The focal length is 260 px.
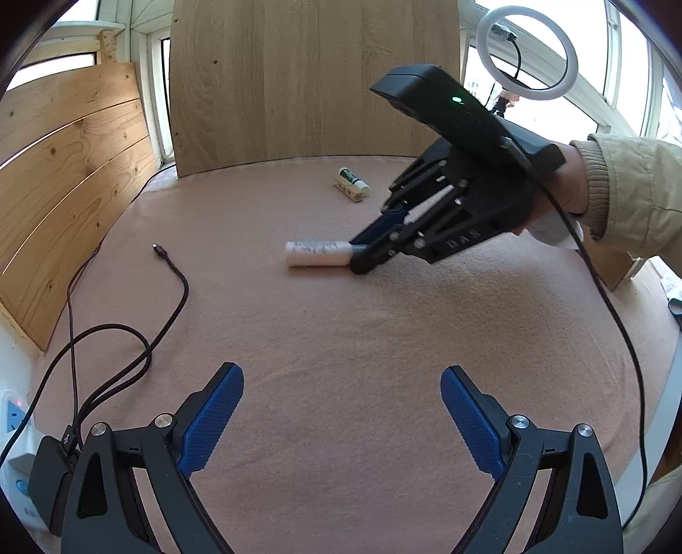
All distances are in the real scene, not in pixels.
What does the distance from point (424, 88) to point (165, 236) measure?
0.294 metres

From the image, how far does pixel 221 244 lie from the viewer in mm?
241

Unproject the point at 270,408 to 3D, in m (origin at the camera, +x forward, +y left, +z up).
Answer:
(0.138, 0.042, -0.069)

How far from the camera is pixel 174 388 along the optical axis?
5.41 inches

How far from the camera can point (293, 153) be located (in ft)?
1.357

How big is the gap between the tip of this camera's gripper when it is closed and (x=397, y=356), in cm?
5.2

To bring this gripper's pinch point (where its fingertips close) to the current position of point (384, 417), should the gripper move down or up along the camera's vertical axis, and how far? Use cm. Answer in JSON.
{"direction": "down", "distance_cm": 3.9}

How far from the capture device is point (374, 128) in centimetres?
41.3

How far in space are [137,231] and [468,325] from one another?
15.19 inches

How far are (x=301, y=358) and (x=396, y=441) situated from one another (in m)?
0.078

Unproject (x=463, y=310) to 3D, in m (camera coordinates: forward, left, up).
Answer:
(0.195, -0.097, -0.016)

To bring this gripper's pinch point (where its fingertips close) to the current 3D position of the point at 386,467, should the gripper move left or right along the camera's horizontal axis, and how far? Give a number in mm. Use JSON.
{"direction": "right", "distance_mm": 24}

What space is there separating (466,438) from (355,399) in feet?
0.251

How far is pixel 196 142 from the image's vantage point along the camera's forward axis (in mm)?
353

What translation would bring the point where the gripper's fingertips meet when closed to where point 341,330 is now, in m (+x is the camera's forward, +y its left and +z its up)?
(0.048, 0.000, 0.007)

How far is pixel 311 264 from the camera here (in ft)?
0.720

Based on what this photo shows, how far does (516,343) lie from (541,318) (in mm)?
52

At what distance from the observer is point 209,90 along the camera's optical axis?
0.304 m

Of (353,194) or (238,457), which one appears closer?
(238,457)

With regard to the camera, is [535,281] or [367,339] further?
[535,281]

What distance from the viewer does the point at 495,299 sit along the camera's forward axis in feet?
0.672

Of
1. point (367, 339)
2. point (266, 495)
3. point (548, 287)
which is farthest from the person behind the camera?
point (548, 287)

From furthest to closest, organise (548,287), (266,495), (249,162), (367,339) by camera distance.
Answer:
(249,162) → (548,287) → (367,339) → (266,495)

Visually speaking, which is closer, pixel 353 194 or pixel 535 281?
pixel 535 281

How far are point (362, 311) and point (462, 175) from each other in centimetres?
12.0

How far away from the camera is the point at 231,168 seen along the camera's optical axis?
38.9cm

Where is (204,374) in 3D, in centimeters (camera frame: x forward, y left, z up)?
(14.8, 8.9, -5.5)
